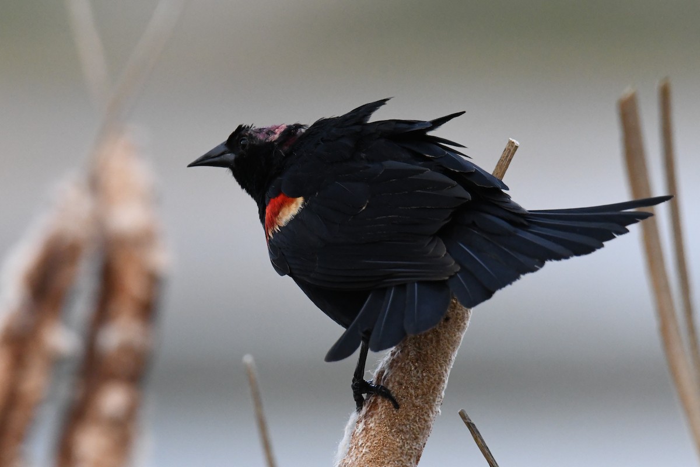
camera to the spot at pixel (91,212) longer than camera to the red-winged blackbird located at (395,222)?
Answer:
nope
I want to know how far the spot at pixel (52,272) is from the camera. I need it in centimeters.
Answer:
28.8 cm
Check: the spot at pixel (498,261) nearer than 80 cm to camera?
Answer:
yep
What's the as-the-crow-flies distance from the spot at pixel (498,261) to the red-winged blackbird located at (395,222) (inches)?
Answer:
2.0 in
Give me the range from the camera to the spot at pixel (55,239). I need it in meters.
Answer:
0.289 m
